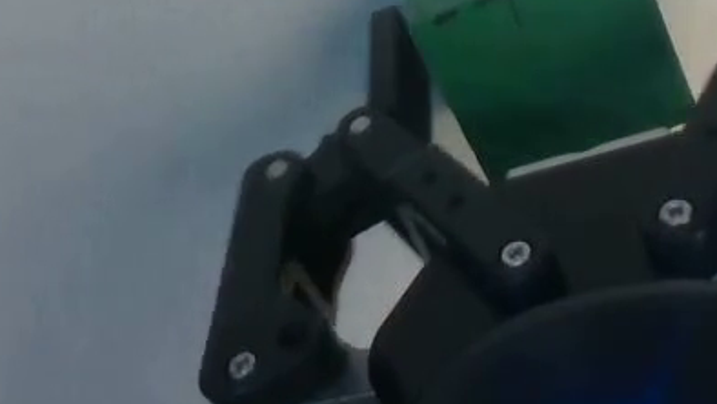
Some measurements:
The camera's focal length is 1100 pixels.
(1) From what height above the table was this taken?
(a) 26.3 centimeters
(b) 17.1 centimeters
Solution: a
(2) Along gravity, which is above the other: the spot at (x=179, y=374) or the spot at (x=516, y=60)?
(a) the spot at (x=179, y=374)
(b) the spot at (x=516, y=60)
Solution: b
